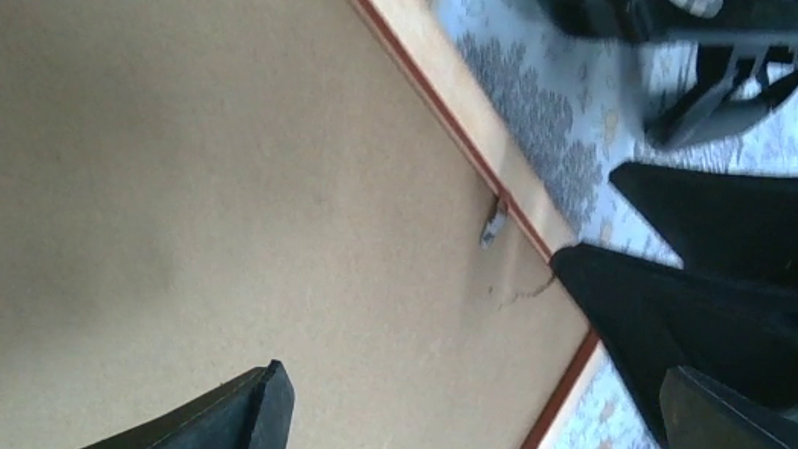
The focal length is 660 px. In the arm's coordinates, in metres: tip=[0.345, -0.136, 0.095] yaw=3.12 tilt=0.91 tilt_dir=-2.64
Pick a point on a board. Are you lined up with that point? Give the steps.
Board: pixel (165, 197)
Spot straight below the gripper: (291, 278)
Offset right in the image ≈ -0.031 m
Offset up in the image ≈ 0.033 m
Image right, in the arm's axes = (cos(yaw), sin(yaw)) = (cos(3.12), sin(3.12)) = (-1.000, 0.022)
Image up, in the arm's axes = (-sin(yaw), cos(yaw)) = (-0.022, -1.000)
Move = offset right × image right + offset up × image up = -0.031 × (-1.000, 0.022) + 0.033 × (-0.022, -1.000) = (0.030, -0.034) m
Goal = tip + move = (0.345, -0.136) + (0.030, -0.034) = (0.375, -0.170) m
Distance to move = √(0.030² + (-0.034)²) = 0.045 m
Lined up (within 0.02 m)? 0.045 ≥ 0.02, so no
